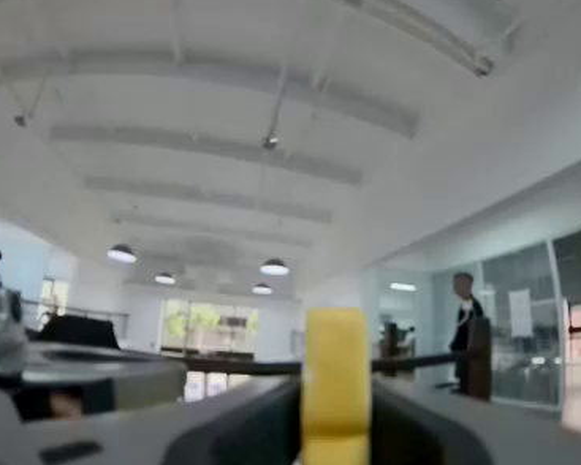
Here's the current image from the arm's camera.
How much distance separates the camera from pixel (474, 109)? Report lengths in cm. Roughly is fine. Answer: The camera is 178 cm from pixel (474, 109).
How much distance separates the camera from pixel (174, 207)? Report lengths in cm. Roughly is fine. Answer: The camera is 557 cm from pixel (174, 207).
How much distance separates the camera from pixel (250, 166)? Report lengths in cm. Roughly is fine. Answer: The camera is 417 cm from pixel (250, 166).
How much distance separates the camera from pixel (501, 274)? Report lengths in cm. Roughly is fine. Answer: The camera is 284 cm from pixel (501, 274).
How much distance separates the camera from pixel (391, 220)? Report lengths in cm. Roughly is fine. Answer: The camera is 300 cm from pixel (391, 220).
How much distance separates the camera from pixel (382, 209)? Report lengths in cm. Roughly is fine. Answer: The camera is 331 cm from pixel (382, 209).
